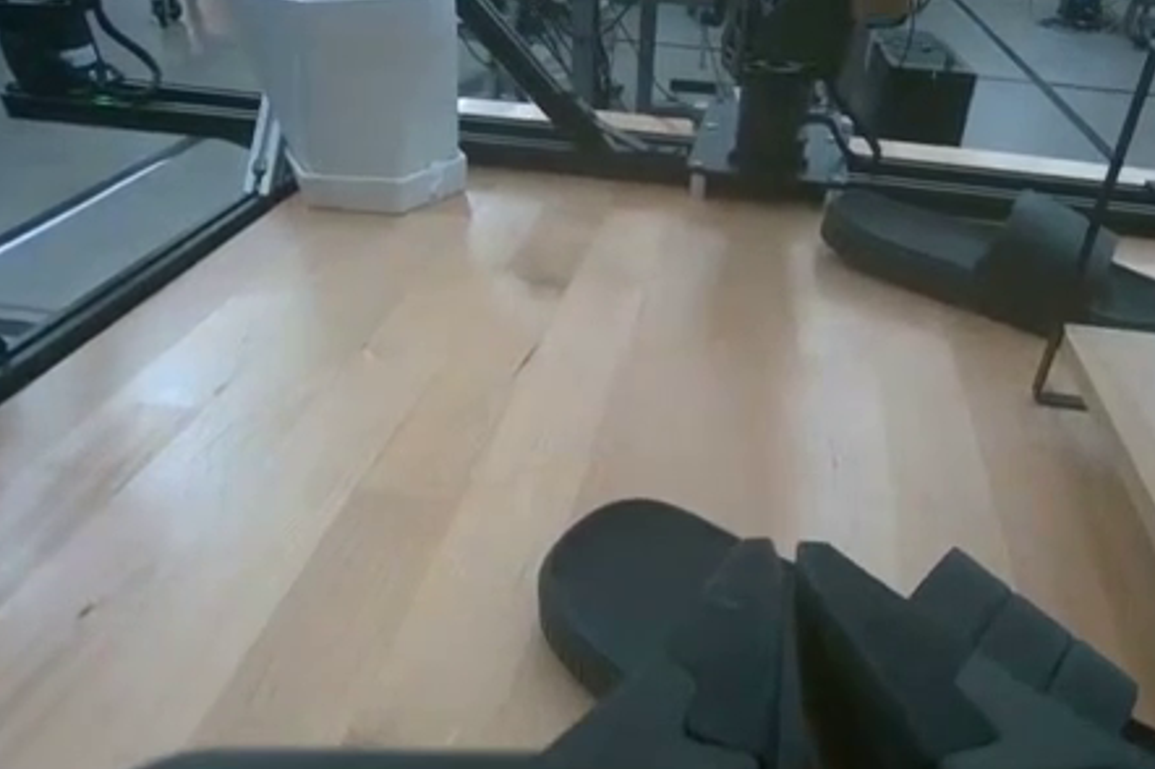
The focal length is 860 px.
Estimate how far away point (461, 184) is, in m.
0.636
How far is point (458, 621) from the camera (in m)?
0.310
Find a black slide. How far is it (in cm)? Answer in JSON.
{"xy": [996, 270], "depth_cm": 52.3}
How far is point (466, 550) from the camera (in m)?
0.339
